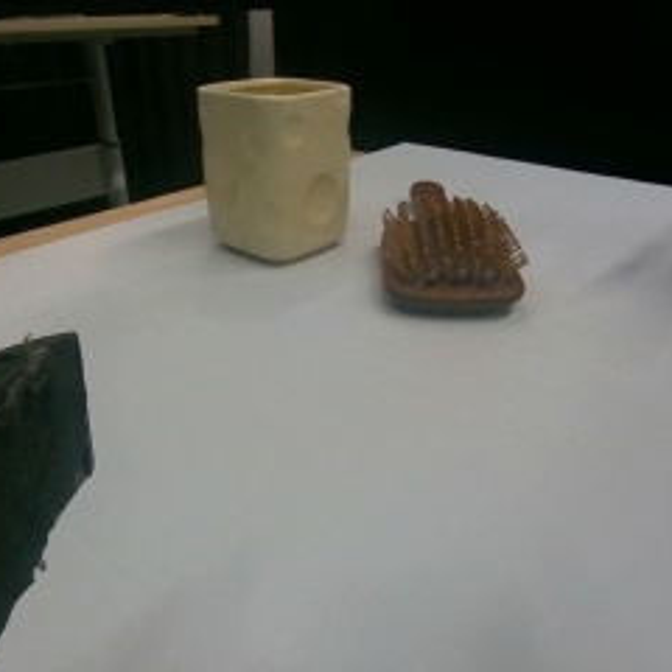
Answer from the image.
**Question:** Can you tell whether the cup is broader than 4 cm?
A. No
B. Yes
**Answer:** B

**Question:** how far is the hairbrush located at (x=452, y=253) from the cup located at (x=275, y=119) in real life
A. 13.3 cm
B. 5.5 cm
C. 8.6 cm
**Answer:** A

